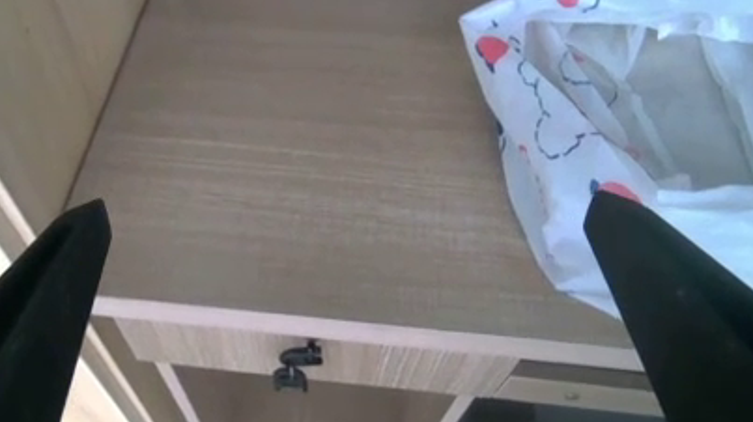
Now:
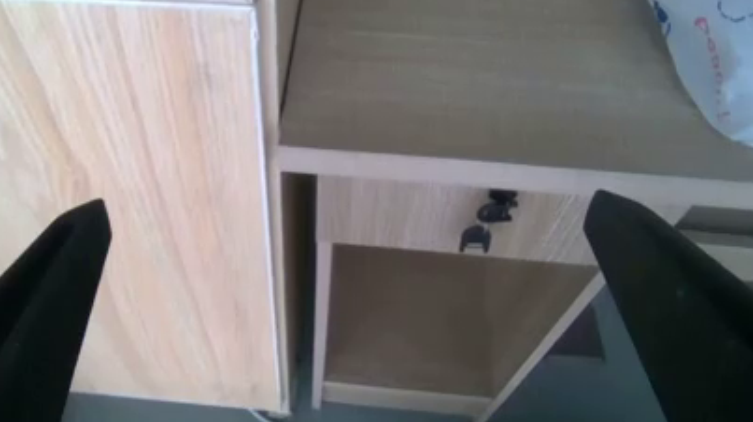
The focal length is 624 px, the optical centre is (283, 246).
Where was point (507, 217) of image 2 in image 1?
[316, 361]
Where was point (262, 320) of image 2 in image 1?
[114, 421]
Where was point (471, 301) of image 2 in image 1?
hidden
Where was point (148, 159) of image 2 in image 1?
out of view
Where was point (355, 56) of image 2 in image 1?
[152, 170]
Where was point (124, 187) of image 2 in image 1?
out of view
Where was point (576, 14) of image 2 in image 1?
[416, 115]
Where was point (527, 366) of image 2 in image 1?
out of view
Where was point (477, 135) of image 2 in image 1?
[266, 276]
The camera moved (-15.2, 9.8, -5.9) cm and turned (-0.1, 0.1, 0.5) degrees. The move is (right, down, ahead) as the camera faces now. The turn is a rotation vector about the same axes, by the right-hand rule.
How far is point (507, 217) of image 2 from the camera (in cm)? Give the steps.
Same point in image 1: (316, 361)
Lens distortion: small
With the camera's turn undone = (316, 361) rotated by (0.1, -0.1, -0.5) degrees = (316, 360)
Parallax in x = 316 - 507 = -191 px
Pixels from centre = 316 - 283 = 33 px
Depth = (focal length × move right - pixels from centre × move ahead) / parallax = (624 × (-15.2) - 33 × (-5.9)) / (-191) = (-9484.8 - (-194.7)) / (-191) = -9290.1 / (-191) = 48.6 cm
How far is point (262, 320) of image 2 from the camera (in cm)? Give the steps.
Same point in image 1: (114, 421)
Lens distortion: small
With the camera's turn undone = (114, 421) rotated by (0.1, -0.1, -0.5) degrees = (114, 421)
Parallax in x = 114 - 262 = -148 px
Pixels from centre = 114 - 283 = -169 px
Depth = (focal length × move right - pixels from centre × move ahead) / parallax = (624 × (-15.2) - (-169) × (-5.9)) / (-148) = (-9484.8 - 997.1) / (-148) = -10481.9 / (-148) = 70.8 cm
